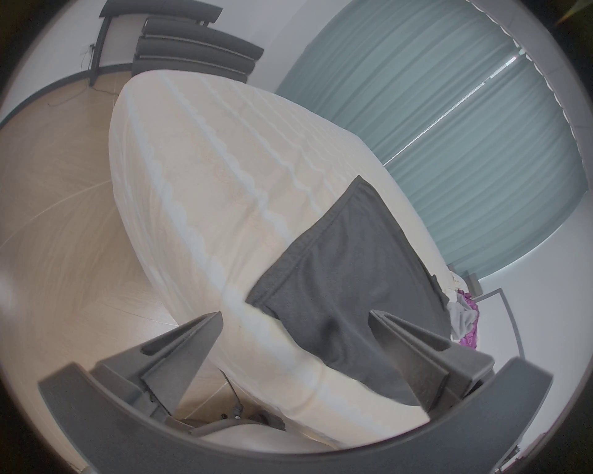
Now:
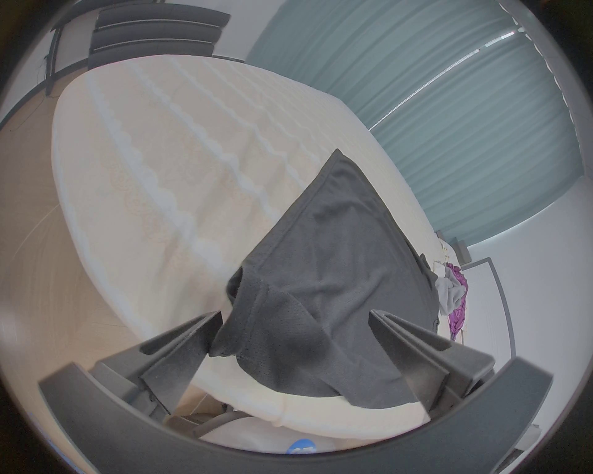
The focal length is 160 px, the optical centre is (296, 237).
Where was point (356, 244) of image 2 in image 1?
[377, 247]
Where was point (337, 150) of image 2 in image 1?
[358, 176]
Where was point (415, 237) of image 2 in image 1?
[426, 261]
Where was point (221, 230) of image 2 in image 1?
[284, 209]
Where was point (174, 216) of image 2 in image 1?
[252, 191]
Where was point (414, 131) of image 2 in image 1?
[425, 167]
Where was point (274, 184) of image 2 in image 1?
[317, 190]
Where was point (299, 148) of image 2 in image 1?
[331, 170]
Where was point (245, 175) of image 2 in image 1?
[298, 179]
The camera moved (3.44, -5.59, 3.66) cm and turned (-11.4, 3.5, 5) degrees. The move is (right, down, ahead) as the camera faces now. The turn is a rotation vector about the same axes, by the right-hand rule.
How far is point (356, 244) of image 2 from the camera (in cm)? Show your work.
Match in image 1: (377, 247)
Lens distortion: small
Without the rotation = (377, 247) rotated by (11.4, -3.5, -5) degrees = (365, 209)
Disparity in y = 209 − 244 = -35 px
Pixels from centre = 209 − 237 = -28 px
Depth = (focal length × move down − pixels from centre × move ahead) ÷ disparity = (160 × (-5.59) − (-28) × 3.66) ÷ (-35) = (-894.4 − (-102.48)) ÷ (-35) = -791.92 ÷ (-35) = 22.6 cm
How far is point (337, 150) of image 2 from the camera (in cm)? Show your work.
Match in image 1: (358, 176)
Lens distortion: too large to triangulate
Estimated depth ≈ 32.0 cm
